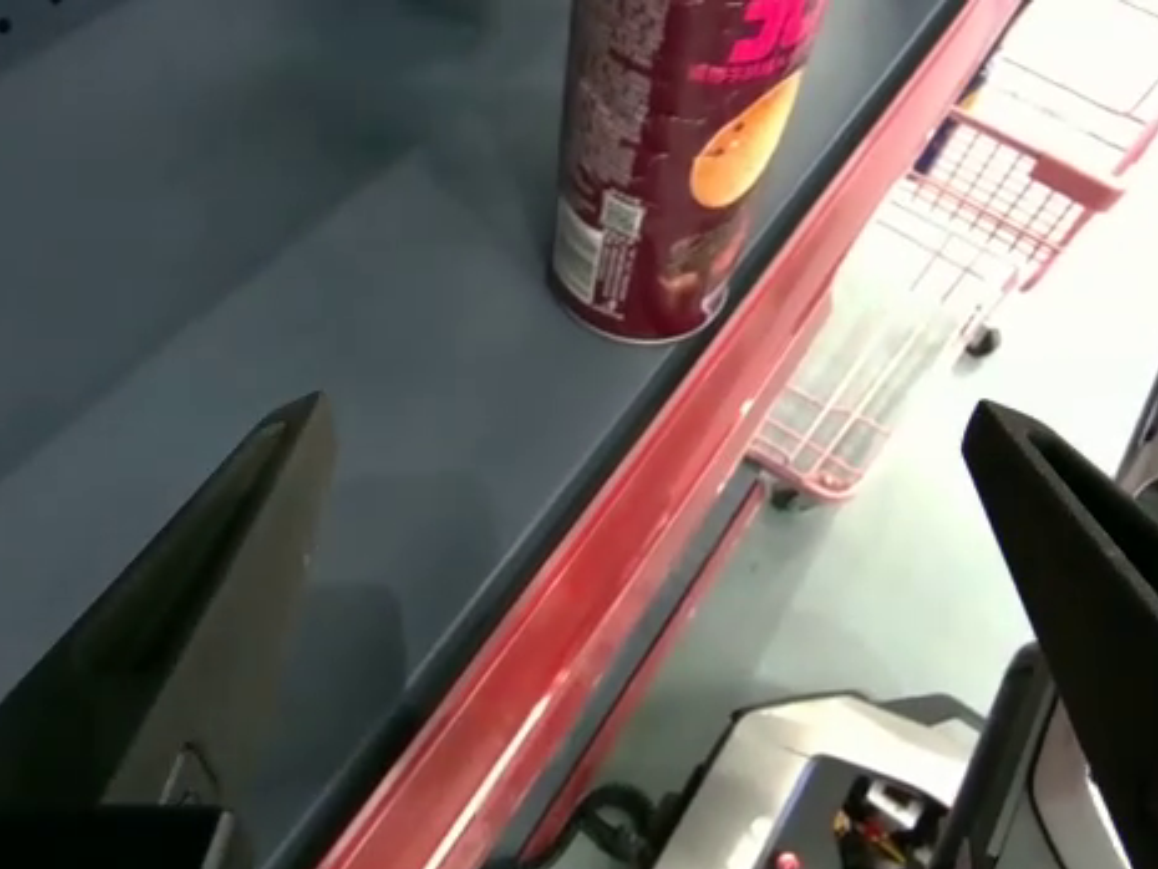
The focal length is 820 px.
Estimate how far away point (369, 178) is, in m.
0.30
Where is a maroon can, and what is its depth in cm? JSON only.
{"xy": [686, 65], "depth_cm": 19.6}
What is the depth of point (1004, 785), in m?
0.38
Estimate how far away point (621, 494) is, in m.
0.26
